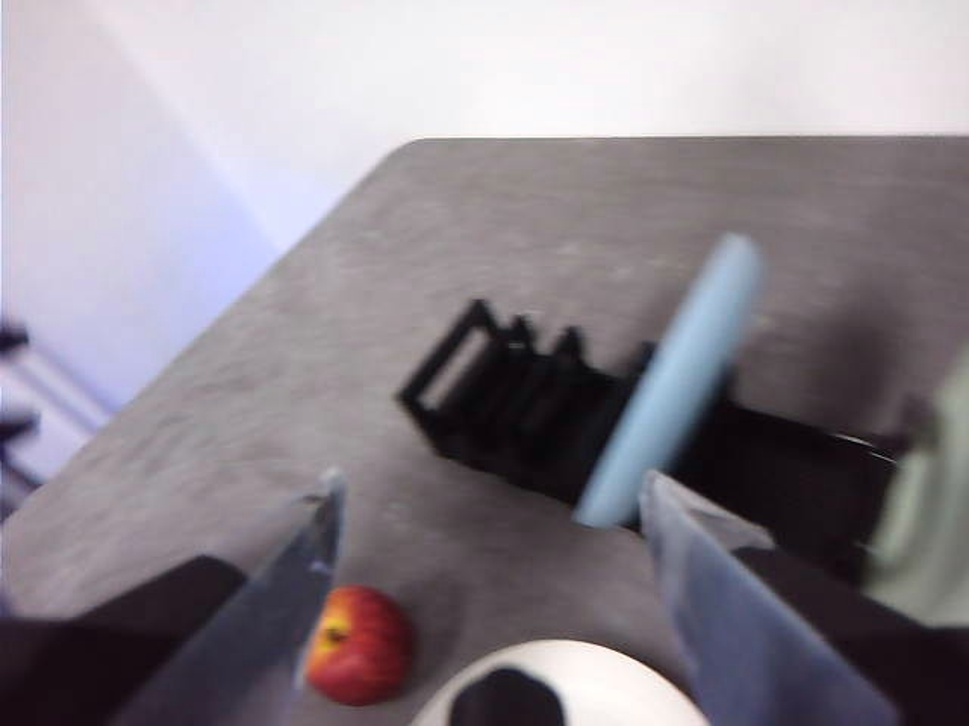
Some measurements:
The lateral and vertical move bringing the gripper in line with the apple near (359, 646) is 8.3 cm left and 24.2 cm down.
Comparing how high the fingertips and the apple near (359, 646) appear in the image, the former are higher.
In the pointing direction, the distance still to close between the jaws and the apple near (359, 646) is 21.2 cm.
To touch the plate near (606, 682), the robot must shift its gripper 6.3 cm right, 23.9 cm down and 18.2 cm forward.
